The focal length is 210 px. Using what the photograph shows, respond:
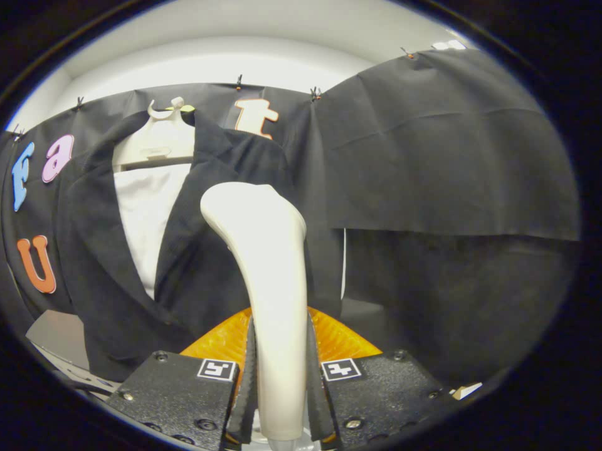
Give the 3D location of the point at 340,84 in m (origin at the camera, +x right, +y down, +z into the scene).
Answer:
(0.191, -0.712, 0.686)

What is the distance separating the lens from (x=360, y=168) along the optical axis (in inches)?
26.77

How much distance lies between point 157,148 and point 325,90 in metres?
0.955

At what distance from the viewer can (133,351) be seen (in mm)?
154

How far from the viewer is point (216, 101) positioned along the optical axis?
673 mm

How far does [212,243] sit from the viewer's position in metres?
0.234

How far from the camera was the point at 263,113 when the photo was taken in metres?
0.785

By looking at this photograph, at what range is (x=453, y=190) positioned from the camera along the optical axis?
0.398 meters

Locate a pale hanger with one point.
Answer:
[158,141]

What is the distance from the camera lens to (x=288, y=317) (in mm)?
99

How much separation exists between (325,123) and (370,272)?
30.37 inches

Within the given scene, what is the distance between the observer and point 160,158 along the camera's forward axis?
22.4 centimetres

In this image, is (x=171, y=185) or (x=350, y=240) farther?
(x=350, y=240)

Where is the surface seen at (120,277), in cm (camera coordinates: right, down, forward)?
(-19.8, 6.5, 15.3)

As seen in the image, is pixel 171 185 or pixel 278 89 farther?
pixel 278 89

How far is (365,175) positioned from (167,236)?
2.065 ft

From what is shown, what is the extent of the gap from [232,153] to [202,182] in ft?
0.243

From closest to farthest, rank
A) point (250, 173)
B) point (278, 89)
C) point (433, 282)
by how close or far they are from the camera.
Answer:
point (250, 173) < point (433, 282) < point (278, 89)
